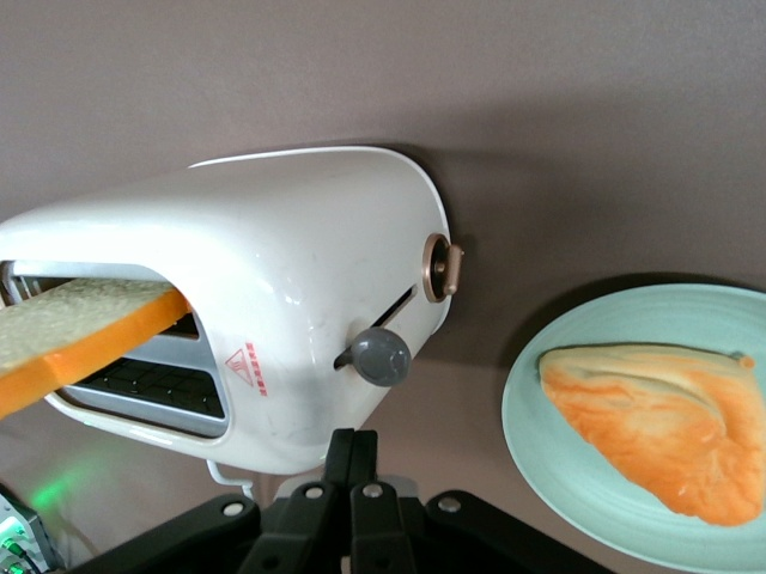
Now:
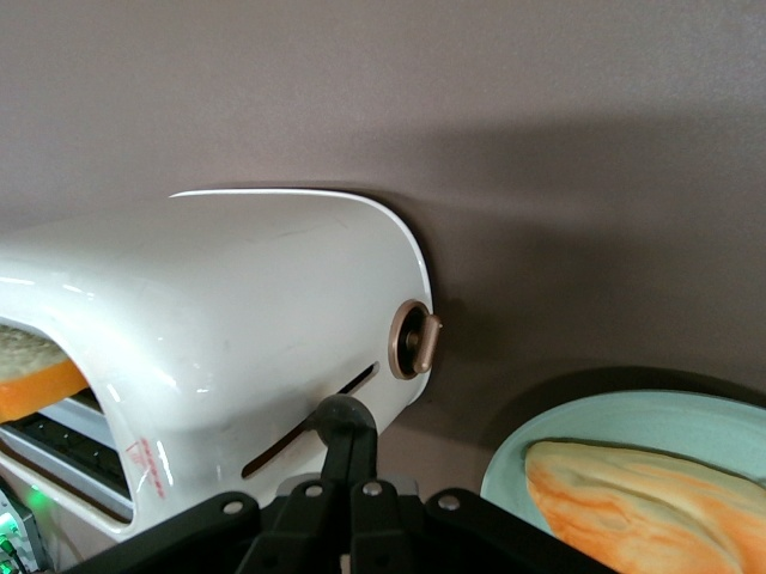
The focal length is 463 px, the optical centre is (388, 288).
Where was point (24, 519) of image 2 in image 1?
[29, 521]
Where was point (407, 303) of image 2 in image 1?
[433, 235]
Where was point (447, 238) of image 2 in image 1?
[457, 180]
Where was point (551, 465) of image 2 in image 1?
[563, 366]
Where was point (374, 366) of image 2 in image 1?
[412, 289]
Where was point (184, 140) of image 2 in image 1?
[195, 114]
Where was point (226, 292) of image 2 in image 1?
[303, 218]
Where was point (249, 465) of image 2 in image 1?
[338, 358]
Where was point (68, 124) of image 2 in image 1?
[67, 109]
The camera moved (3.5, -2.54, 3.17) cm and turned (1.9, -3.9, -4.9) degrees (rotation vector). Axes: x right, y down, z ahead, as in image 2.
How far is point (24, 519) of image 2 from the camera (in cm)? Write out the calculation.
Match in image 1: (29, 521)
Lens distortion: small
Without the rotation = (29, 521) rotated by (-1.9, 3.9, 4.9) degrees = (54, 499)
Parallax in x = 54 - 24 = 30 px
Pixels from centre = 54 - 388 = -334 px
Depth = (focal length · move right - pixels from centre · move ahead) / parallax = (463 · 3.5 - (-334) · 3.17) / 30 = (1620.5 - (-1058.78)) / 30 = 2679.28 / 30 = 89.3 cm
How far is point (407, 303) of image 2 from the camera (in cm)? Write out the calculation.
Match in image 1: (433, 235)
Lens distortion: small
Without the rotation = (433, 235) rotated by (-1.9, 3.9, 4.9) degrees = (469, 255)
Parallax in x = 469 - 407 = 62 px
Pixels from centre = 469 - 388 = 81 px
Depth = (focal length · move right - pixels from centre · move ahead) / parallax = (463 · 3.5 - 81 · 3.17) / 62 = (1620.5 - 256.77) / 62 = 1363.73 / 62 = 22.0 cm
